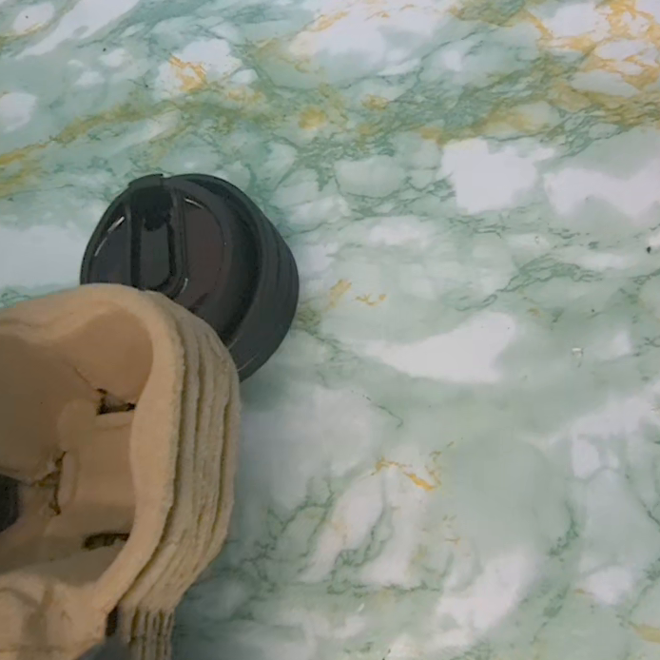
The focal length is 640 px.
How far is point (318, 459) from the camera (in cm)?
26.1
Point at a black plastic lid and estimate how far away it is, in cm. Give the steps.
Position in the image: (187, 242)
Opposite edges: (110, 204), (293, 315)
Apparent size = sqrt((293 - 110)^2 + (315 - 204)^2) = 214 px
Real size ≈ 8.9 cm
Distance from the camera = focal length * real size / apparent size = 640 * 8.9 / 214 = 26.6 cm
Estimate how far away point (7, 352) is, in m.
0.226
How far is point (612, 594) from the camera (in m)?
0.226
